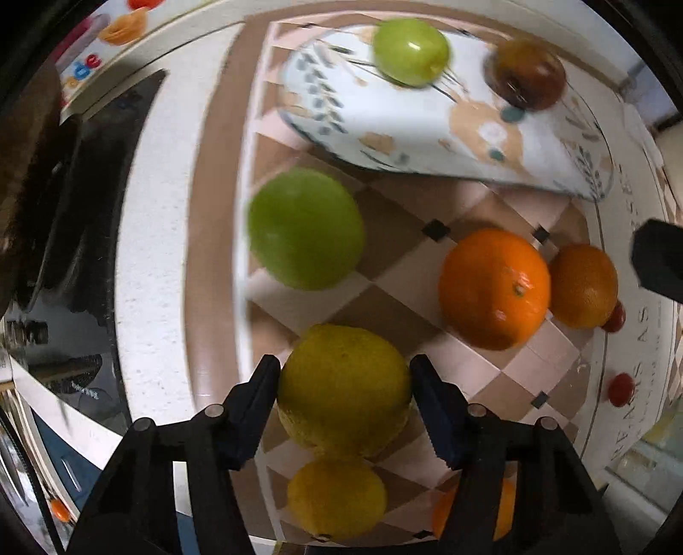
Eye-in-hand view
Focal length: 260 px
Let me know whether the yellow lemon @ (343, 391) is farther from the camera than 0.2 metres.
no
how far away is the surface at (526, 116) from the yellow lemon @ (343, 391)
Report lengths in meters. Roughly is fine.
About 0.23 metres apart.
Estimate the distance between the camera and the surface at (526, 116). Report lengths in meters. Roughly is fine.
0.13 metres from the camera.
